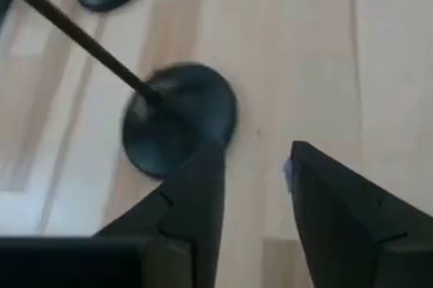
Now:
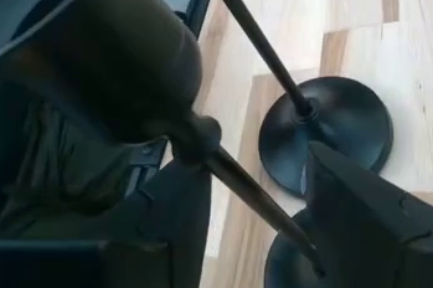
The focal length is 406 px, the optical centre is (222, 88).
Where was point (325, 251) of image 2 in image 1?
on the gripper
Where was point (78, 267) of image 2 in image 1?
on the gripper
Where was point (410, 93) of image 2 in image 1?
out of view
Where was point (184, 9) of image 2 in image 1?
out of view
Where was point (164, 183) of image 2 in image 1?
on the gripper
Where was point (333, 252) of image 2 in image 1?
on the gripper
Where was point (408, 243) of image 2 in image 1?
on the gripper
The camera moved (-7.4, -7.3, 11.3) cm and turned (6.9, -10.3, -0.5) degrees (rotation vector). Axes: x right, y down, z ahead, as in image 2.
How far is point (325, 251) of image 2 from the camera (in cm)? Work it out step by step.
In image 1: it moves with the camera, so can't triangulate
Depth ≈ 8.7 cm
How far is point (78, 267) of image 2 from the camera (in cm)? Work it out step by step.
In image 1: it moves with the camera, so can't triangulate
Depth ≈ 3.5 cm
